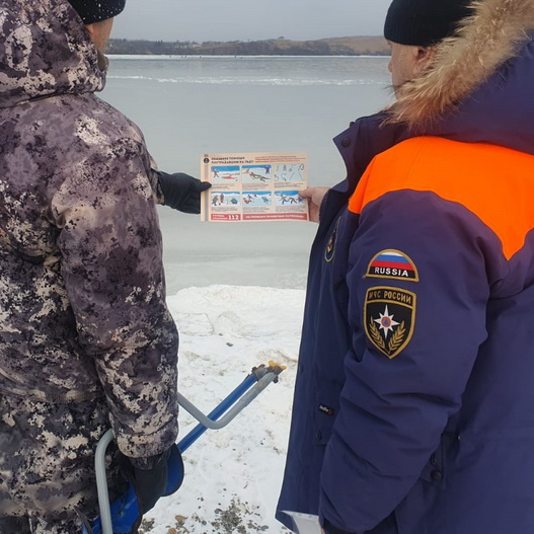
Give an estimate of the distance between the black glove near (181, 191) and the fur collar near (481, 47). Around 82.3 cm.
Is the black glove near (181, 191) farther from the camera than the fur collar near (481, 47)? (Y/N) Y.
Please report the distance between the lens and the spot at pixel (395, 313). Around 122.8 cm.
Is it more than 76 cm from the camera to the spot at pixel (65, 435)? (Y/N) Y.
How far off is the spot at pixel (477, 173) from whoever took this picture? Around 120.8 cm.
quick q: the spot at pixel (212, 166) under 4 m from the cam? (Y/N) Y.
